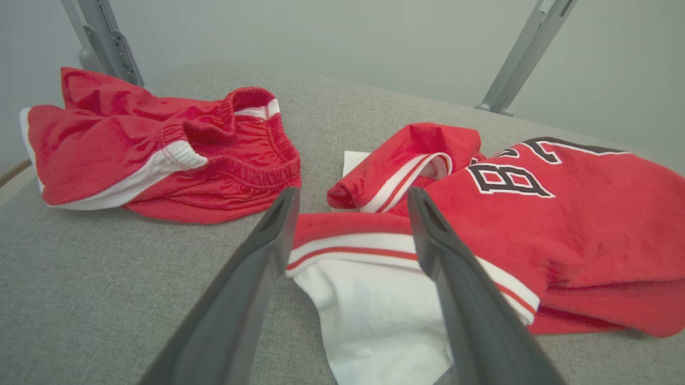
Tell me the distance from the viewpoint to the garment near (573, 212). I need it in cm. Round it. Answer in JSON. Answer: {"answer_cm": 19}
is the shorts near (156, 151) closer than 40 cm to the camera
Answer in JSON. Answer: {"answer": true}
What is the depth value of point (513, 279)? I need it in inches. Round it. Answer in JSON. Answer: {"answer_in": 6}
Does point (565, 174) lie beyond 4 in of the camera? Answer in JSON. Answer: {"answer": true}
